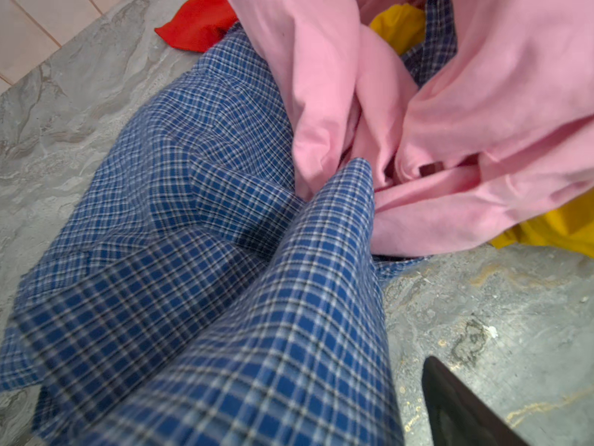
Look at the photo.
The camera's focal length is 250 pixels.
Question: Project the fingertip-to-check fabric @ <198, 319> vector onto the approach axis: how long is it? Answer in a sentence.
Answer: The approach-axis offset between the TCP and the check fabric @ <198, 319> is 2.6 cm.

Question: How far forward of the tool tip is the cloth @ <202, 20>, along the tool axis? Answer in a sentence.
Answer: Depth-wise, along the approach, the cloth @ <202, 20> lies in front of the fingers by 29.9 cm.

Question: Hey, is the hand aimed at the check fabric @ <198, 319> to within about 2 cm? Yes or no?
Answer: No

Question: how far to the pink garment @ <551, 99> from gripper tips in each direction
Answer in a sentence.
Answer: Using the gripper's own axes, the move from the fingertips to the pink garment is 7.9 cm right, 8.6 cm up and 2.9 cm forward.

Question: Q: in the gripper frame, how should the end effector translate to align with the cloth @ <202, 20>? Answer in a sentence.
Answer: Aligning the claw with the cloth @ <202, 20> in the gripper's frame takes 12.8 cm left and 15.9 cm up.

